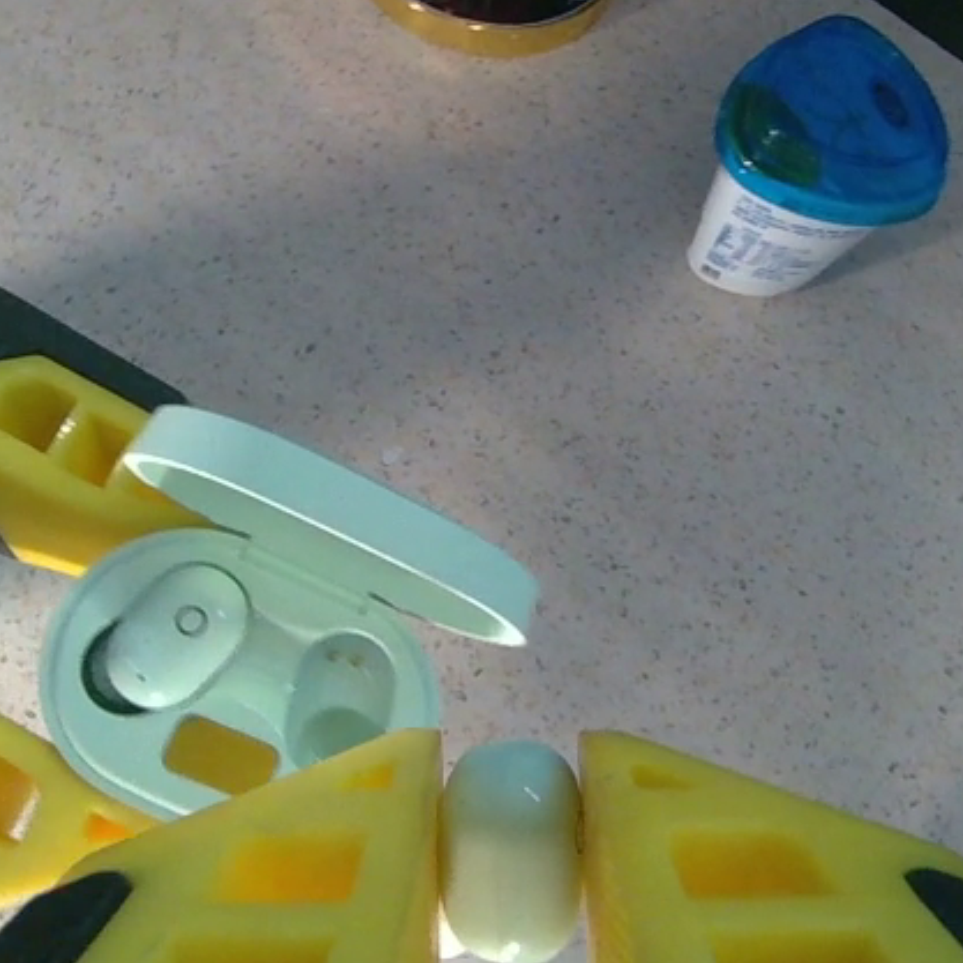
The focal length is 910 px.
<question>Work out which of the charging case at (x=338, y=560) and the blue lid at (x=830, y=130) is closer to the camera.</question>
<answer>The charging case, by the look of it.</answer>
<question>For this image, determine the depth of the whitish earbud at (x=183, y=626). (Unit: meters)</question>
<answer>About 0.128m.</answer>
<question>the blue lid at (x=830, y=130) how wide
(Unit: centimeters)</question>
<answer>9.3cm or so.</answer>
